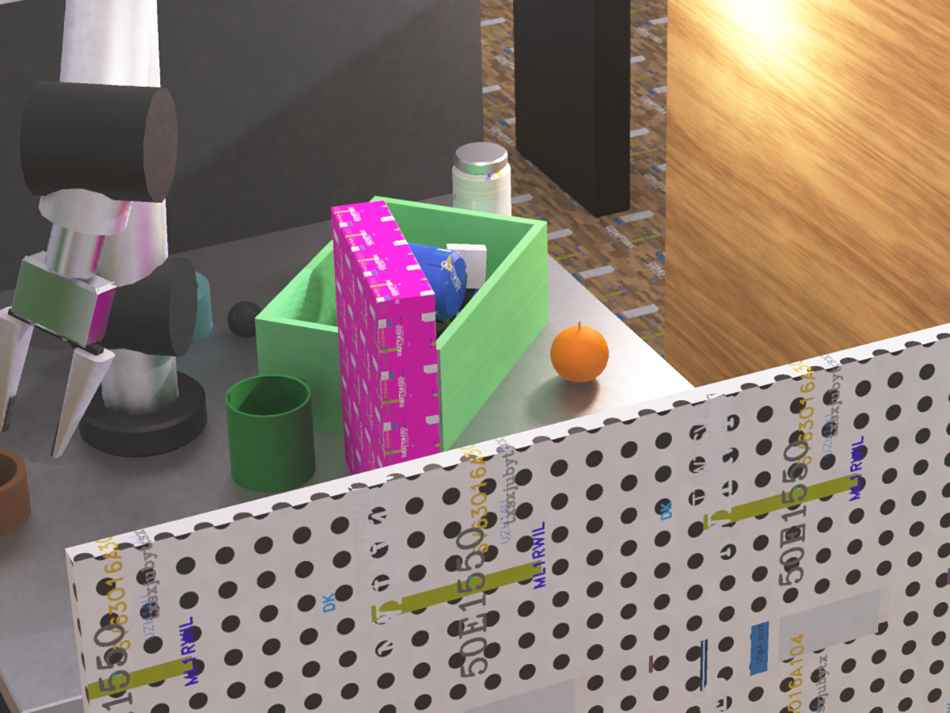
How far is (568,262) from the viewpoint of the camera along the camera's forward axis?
5075 millimetres

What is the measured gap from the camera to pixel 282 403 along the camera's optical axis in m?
2.613

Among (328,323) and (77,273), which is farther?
(328,323)

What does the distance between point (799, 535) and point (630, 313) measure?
2751 mm

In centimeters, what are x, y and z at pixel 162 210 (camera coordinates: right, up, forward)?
(-30.5, 14.3, 257.6)

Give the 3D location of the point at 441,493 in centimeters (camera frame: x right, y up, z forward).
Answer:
(-2.5, -10.3, 197.3)

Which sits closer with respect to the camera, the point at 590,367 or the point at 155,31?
the point at 155,31

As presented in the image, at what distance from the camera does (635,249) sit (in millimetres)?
5118

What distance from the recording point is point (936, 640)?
2.266m

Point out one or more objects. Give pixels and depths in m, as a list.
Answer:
- ball (243, 318): 2.824 m
- box (383, 341): 2.335 m

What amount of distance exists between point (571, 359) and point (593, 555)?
0.668m

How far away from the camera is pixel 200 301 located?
283.1 cm

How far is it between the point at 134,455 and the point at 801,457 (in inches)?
31.29

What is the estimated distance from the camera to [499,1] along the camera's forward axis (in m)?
6.294

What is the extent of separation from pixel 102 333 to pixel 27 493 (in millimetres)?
295

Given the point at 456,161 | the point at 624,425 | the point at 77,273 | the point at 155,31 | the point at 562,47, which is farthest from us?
the point at 562,47

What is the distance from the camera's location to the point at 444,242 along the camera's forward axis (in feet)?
9.373

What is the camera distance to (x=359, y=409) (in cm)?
249.4
